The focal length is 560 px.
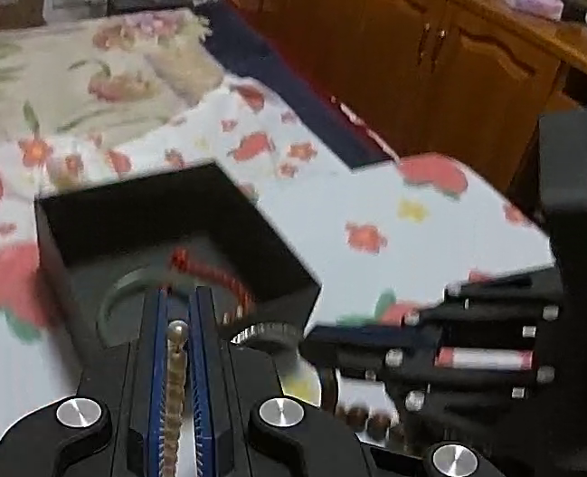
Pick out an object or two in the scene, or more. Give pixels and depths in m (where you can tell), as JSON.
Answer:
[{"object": "black open box", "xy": [108, 219], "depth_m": 0.346}, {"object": "pearl strand", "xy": [175, 418]}]

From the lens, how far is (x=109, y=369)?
9.4 cm

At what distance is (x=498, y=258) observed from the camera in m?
0.459

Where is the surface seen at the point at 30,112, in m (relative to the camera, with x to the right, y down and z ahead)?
(-0.503, -0.238, 0.966)

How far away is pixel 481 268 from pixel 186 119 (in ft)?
2.197

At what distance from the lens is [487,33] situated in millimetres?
1356

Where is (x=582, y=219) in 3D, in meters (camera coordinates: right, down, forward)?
(0.078, -0.003, 0.135)

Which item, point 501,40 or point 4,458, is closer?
point 4,458

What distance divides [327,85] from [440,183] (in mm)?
1476

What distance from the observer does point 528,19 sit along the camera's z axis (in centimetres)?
129.7

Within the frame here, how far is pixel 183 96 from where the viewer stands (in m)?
1.113

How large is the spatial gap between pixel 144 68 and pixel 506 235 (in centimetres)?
95.1

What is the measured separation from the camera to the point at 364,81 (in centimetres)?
176.2

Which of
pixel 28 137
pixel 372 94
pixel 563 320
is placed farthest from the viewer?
pixel 372 94

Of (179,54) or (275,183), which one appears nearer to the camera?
(275,183)

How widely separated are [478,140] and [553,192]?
1441 millimetres

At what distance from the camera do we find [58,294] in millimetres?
309

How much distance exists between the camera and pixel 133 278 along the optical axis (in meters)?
0.346
